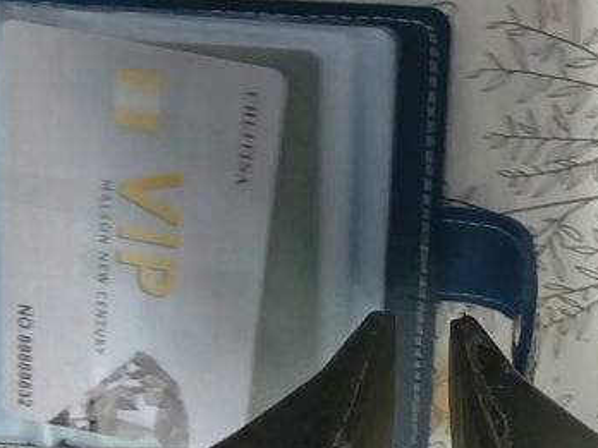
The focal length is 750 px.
From the viewpoint of this photo, the spot at pixel (303, 150) is 0.14 metres away.
From the viewpoint of this photo, the spot at pixel (351, 54) is 0.14 metres away.
From the viewpoint of this photo, the spot at pixel (292, 220) is 0.15 metres away.
From the viewpoint of this photo, the spot at pixel (188, 42) is 0.14 metres away.
From the viewpoint of this photo, the spot at pixel (361, 9) is 0.15 metres away.
